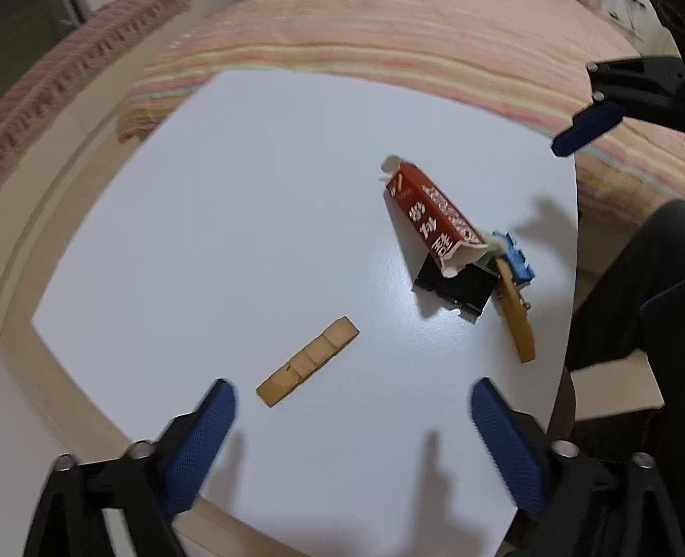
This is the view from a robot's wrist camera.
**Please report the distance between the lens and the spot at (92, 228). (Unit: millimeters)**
209

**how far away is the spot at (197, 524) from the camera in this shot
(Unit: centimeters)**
50.1

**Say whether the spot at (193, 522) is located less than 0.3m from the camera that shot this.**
No.

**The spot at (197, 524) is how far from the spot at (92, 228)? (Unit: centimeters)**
68.2

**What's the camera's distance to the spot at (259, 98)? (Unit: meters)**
0.258

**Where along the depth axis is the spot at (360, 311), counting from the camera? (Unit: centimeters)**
16.2

